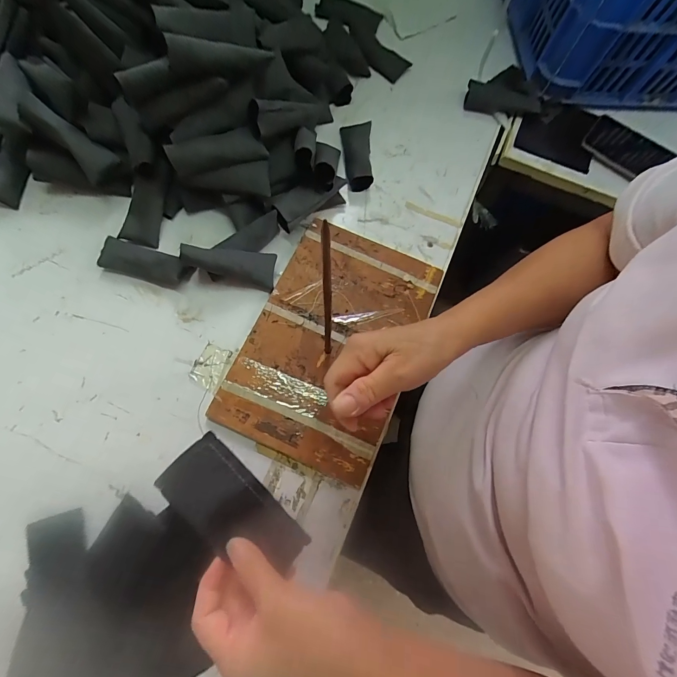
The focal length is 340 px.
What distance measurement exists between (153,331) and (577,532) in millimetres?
416

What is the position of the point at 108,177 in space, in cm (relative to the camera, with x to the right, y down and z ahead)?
(-29.6, -20.7, 43.4)

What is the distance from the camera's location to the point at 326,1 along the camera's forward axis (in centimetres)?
52.9

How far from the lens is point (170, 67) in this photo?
1.113ft

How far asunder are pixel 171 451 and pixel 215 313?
0.519ft

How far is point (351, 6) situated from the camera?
529mm

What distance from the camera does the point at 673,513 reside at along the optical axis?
6.65 inches

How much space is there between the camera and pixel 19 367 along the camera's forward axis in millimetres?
371

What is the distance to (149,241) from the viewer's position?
41.7 cm

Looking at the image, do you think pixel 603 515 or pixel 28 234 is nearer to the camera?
pixel 603 515

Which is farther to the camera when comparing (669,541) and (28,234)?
(28,234)

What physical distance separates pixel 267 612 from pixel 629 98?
0.762m

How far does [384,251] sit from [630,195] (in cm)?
23.1

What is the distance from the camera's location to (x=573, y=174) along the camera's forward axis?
1.602 ft

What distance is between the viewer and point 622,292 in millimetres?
227

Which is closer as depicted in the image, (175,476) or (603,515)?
(603,515)

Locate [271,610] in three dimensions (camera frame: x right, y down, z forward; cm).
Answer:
(-4.2, 17.2, 21.6)

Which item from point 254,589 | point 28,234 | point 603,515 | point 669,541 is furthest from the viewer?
point 28,234

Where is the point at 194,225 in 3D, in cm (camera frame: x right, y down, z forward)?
(-18.3, -14.4, 43.1)

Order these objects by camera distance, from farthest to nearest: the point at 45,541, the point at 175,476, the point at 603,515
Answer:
the point at 45,541 → the point at 175,476 → the point at 603,515

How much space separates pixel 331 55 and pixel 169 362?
0.467 meters

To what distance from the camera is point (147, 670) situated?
11.60 inches

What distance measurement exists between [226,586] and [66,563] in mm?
200
